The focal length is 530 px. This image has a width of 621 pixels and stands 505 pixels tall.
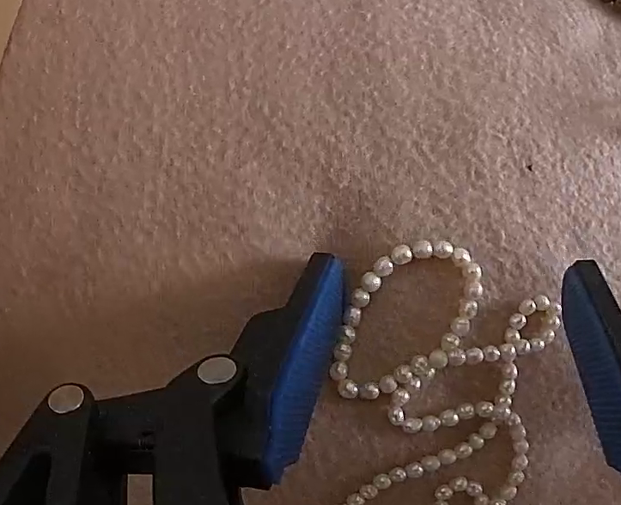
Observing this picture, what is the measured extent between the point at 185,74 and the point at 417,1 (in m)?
0.07

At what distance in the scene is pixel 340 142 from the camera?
0.13 m

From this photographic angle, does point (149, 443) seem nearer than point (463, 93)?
Yes

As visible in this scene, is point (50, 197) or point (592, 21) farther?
point (592, 21)

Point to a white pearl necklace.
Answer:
[438,392]

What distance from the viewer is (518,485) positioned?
121 millimetres

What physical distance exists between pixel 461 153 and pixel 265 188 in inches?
2.01

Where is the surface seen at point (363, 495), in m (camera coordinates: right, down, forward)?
(0.009, 0.058, 0.117)

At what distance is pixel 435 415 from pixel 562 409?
0.04m

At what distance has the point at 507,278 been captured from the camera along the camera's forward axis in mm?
128

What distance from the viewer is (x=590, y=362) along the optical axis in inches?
3.66

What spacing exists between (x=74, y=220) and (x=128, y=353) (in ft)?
0.11

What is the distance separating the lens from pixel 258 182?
12.6 centimetres

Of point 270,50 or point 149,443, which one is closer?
point 149,443

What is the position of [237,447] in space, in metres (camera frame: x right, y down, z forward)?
(-0.012, 0.030, 0.077)

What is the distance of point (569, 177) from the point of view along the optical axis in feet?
0.44

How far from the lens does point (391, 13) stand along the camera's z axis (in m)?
0.14

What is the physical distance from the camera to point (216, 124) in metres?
0.13
